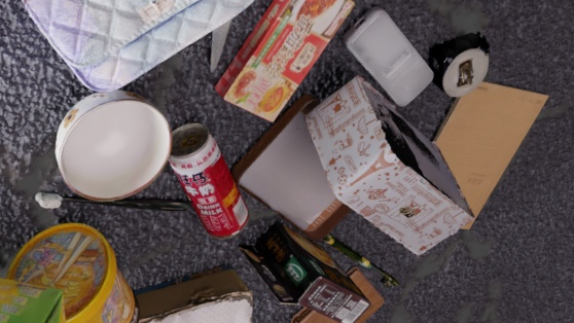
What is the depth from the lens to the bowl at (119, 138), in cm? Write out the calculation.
Edges: (55, 145), (170, 145)
Actual size across the view ≈ 11.3 cm
Size in pixels = 170 − 55 = 115 px
Focal length ≈ 940 px
Depth = focal length × actual size / size in pixels = 940 × 11.3 / 115 = 92.4 cm
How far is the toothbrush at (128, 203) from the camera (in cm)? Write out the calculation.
Edges: (34, 200), (189, 202)
Actual size across the view ≈ 16.4 cm
Size in pixels = √((189 − 34)² + (202 − 200)²) = 155 px
Depth = focal length × actual size / size in pixels = 940 × 16.4 / 155 = 99.5 cm
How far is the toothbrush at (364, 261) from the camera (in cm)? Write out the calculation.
Edges: (325, 236), (397, 286)
Actual size across the view ≈ 11.3 cm
Size in pixels = √((397 − 325)² + (286 − 236)²) = 88 px
Depth = focal length × actual size / size in pixels = 940 × 11.3 / 88 = 120.7 cm
